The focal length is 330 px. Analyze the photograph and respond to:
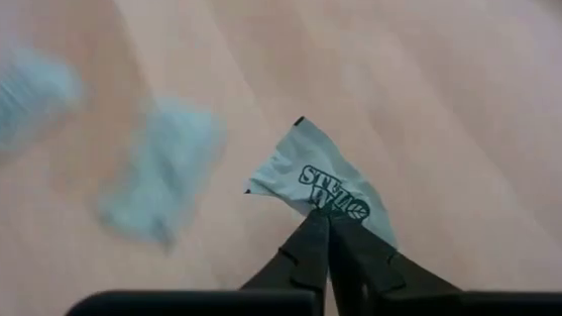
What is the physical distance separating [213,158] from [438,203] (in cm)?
11.6

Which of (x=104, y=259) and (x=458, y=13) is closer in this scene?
(x=104, y=259)

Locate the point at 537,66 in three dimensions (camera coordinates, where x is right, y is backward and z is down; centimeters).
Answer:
(17.3, -21.5, -6.2)

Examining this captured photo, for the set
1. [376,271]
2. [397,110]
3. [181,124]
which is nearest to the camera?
[376,271]

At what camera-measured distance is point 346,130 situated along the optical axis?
0.588 ft

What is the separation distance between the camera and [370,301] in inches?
2.46

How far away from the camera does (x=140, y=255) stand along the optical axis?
0.461 feet

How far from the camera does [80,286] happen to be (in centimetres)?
13.4

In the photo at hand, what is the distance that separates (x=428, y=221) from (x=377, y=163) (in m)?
0.038

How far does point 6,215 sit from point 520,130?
26.8 cm

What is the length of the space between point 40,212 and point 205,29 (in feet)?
0.427

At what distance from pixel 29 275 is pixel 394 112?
0.190 metres

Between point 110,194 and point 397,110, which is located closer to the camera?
point 110,194

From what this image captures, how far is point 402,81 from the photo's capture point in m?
0.198

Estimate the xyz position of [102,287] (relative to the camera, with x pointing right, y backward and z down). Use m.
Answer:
(-0.073, -0.134, 0.053)

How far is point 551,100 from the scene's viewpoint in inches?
7.93

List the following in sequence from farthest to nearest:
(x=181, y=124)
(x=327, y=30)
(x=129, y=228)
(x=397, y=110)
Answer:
(x=327, y=30), (x=397, y=110), (x=181, y=124), (x=129, y=228)

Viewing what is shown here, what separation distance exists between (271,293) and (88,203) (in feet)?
0.473

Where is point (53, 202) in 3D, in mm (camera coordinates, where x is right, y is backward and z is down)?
(-102, -150, 20)

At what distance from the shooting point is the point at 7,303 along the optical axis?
12.9 cm

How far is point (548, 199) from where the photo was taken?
169 mm

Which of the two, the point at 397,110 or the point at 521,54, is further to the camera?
the point at 521,54

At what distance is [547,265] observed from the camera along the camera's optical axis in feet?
0.497
